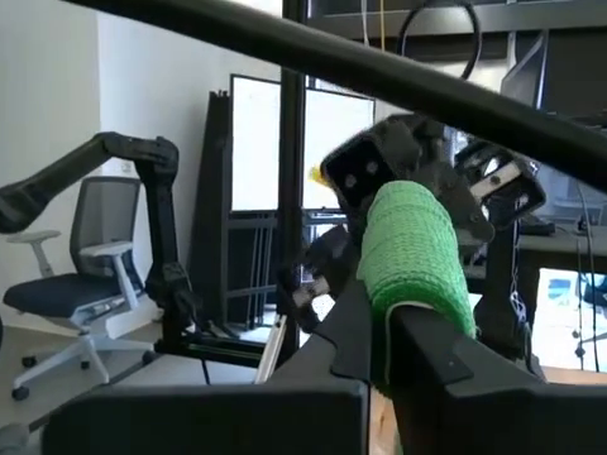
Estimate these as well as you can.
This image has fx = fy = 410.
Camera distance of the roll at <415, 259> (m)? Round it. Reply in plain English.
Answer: The z-distance from the camera to the roll at <415, 259> is 0.09 m.
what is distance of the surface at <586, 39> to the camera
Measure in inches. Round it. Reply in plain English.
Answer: The z-distance from the camera to the surface at <586, 39> is 119 in.
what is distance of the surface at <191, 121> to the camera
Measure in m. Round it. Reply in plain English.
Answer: The camera is separated from the surface at <191, 121> by 3.33 m.
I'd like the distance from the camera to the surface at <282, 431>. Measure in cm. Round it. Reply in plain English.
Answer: From where the picture was taken, the surface at <282, 431> is about 4 cm away.
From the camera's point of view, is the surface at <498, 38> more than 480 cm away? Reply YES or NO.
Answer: NO
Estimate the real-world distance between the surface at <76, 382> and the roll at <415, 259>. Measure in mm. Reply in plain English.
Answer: distance from the surface at <76, 382> to the roll at <415, 259> is roughly 2548 mm
